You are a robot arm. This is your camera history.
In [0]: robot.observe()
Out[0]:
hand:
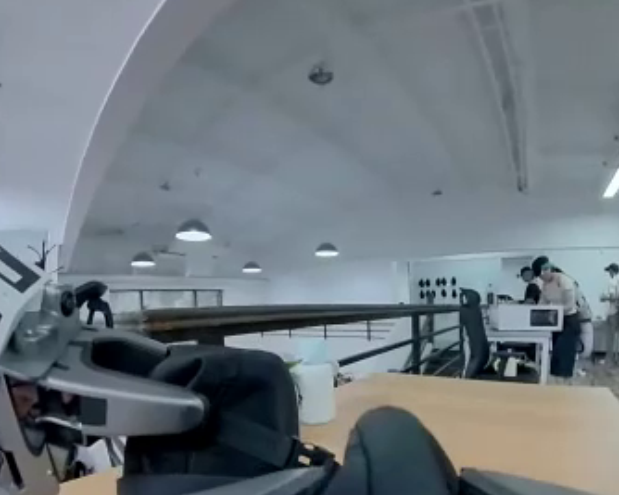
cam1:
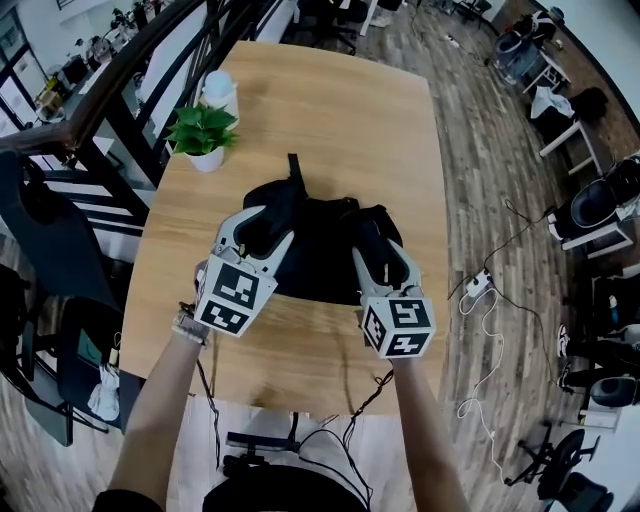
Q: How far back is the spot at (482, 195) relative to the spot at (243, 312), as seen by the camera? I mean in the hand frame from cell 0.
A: Around 427 centimetres
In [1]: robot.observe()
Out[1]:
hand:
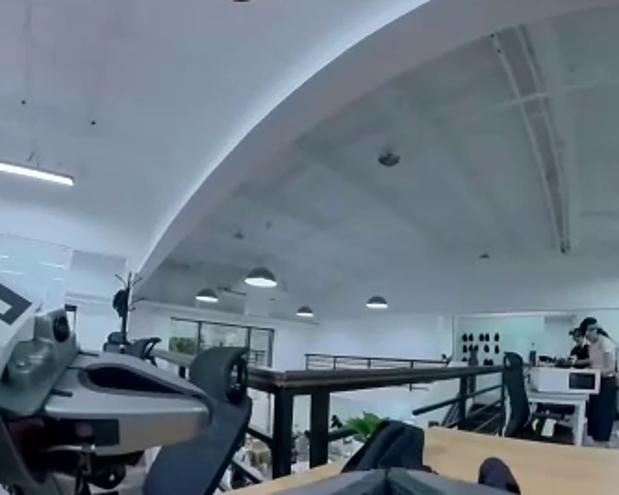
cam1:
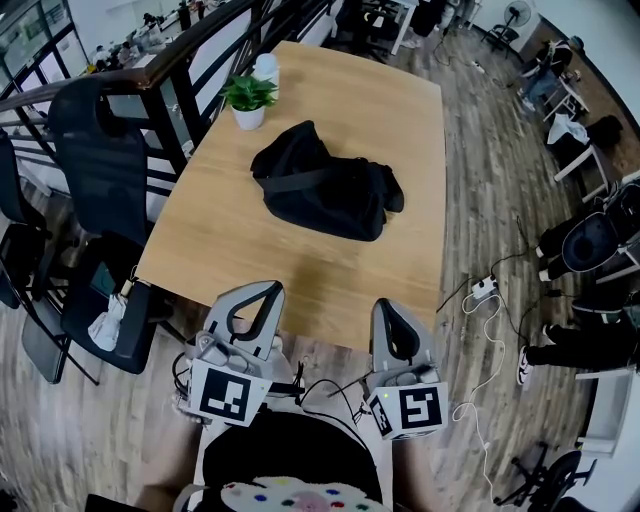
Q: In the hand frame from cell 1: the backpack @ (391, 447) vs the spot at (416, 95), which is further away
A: The spot at (416, 95)
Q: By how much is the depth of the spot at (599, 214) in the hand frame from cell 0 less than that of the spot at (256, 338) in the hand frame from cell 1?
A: 274 centimetres
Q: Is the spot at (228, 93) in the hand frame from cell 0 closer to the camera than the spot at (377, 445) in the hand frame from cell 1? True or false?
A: False
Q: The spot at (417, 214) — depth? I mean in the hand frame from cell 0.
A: Around 566 centimetres
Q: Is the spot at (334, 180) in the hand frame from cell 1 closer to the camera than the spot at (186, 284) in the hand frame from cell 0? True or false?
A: True
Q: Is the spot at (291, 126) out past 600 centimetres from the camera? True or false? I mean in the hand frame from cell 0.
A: False
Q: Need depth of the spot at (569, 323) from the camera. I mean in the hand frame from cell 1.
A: Around 369 centimetres
